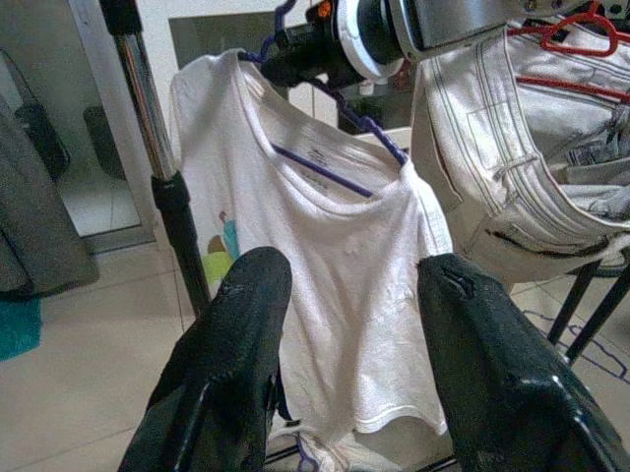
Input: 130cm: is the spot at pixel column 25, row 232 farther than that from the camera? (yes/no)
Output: no
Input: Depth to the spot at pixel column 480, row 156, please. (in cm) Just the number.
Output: 44.9
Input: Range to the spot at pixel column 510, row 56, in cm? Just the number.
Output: 46.9
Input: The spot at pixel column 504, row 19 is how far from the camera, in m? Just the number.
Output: 0.246
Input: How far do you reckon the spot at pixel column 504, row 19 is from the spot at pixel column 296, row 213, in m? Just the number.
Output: 0.219
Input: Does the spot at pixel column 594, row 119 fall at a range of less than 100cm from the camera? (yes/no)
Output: yes
